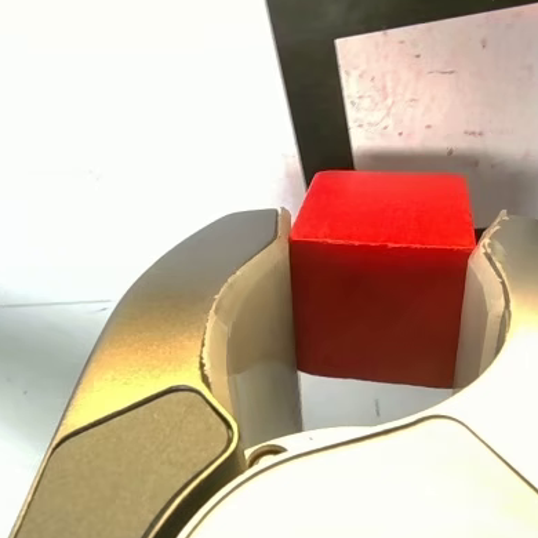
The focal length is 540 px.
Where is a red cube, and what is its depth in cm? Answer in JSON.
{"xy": [381, 275], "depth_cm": 11.1}
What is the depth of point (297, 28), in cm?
15.8
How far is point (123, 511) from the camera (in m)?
0.060
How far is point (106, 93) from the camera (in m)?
0.181
